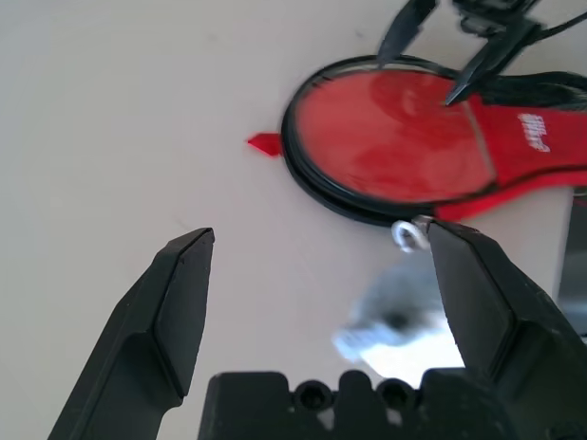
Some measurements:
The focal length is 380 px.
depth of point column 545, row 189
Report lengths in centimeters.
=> around 29.7 cm
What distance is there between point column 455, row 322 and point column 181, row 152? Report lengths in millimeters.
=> around 263 mm
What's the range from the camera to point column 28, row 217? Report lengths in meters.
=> around 0.270 m
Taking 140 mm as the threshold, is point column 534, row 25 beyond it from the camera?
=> yes
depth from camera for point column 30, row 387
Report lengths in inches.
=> around 8.3 in
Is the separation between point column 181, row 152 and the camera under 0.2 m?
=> no
